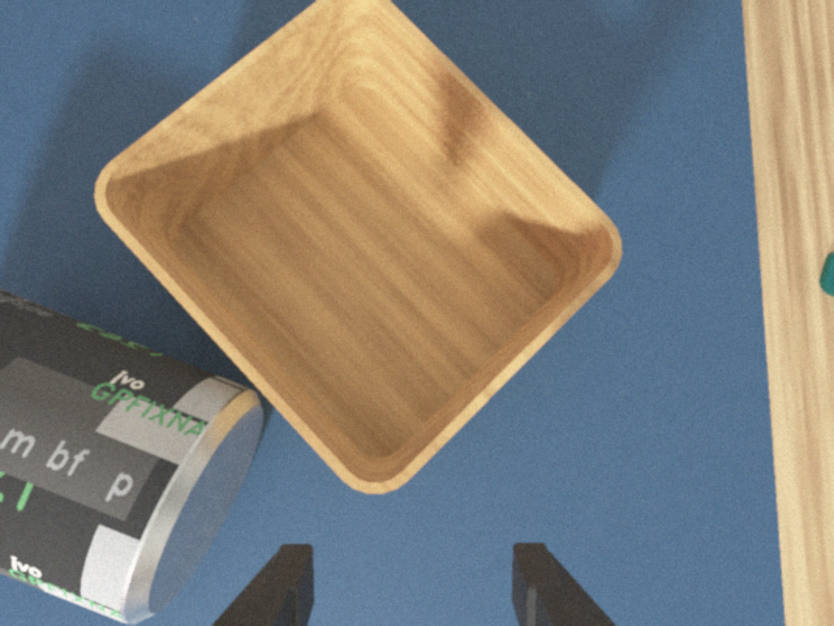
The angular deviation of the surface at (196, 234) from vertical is 90°.
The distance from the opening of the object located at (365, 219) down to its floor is 54 mm.
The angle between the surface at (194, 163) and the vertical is 0°.
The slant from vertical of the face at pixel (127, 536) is 84°.
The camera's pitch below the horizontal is 81°.
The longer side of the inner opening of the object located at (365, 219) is 129 mm.
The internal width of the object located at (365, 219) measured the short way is 112 mm.
